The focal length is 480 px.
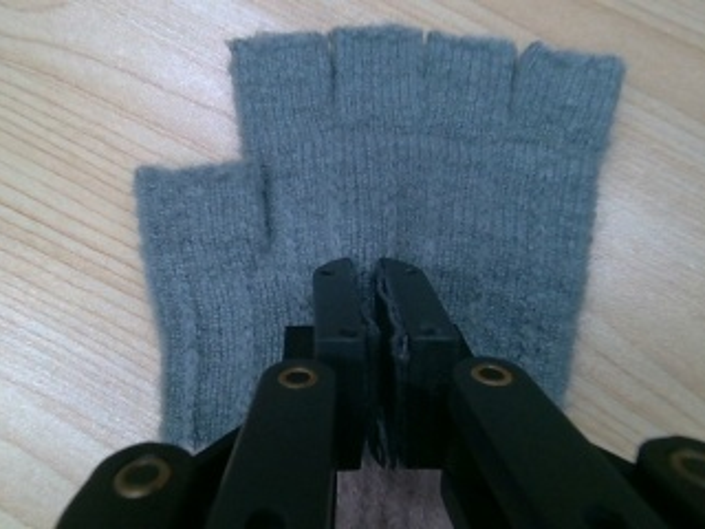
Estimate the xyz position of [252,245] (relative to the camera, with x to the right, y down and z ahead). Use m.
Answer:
(-0.022, -0.004, 0.105)

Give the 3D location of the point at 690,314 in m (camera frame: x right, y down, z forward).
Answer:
(0.087, 0.013, 0.129)

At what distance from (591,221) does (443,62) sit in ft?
0.169

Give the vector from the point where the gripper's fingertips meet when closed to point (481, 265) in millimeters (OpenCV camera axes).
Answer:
(27, -8, -3)

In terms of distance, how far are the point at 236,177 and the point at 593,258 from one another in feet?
0.292

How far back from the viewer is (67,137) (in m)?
0.125

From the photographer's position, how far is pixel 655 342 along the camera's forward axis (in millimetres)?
127

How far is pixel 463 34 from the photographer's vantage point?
0.121m

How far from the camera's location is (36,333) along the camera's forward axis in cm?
11.8

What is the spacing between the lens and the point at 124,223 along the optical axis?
123mm

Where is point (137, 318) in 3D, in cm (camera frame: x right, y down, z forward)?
(-5.5, 1.4, 12.0)

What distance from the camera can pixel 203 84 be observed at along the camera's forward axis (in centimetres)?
13.0

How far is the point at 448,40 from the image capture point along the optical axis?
11.5 cm

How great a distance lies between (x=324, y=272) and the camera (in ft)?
0.322

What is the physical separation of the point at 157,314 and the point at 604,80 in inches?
4.82

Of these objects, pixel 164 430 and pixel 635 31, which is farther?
pixel 635 31

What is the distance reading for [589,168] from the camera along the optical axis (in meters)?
0.113

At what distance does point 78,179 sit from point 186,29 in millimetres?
52

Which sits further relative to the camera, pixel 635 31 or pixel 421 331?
pixel 635 31

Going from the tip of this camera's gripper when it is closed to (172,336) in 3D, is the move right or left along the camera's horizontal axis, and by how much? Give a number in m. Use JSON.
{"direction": "left", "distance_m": 0.045}

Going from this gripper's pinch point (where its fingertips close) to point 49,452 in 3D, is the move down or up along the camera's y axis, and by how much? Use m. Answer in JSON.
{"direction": "down", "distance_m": 0.039}

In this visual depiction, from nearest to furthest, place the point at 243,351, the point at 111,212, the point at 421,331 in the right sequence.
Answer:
the point at 421,331
the point at 243,351
the point at 111,212

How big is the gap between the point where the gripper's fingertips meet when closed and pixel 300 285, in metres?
0.015

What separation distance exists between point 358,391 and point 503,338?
45mm

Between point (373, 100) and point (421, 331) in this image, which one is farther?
point (373, 100)

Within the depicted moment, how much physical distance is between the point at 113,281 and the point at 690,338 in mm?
150

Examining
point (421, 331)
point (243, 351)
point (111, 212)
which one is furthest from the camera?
point (111, 212)
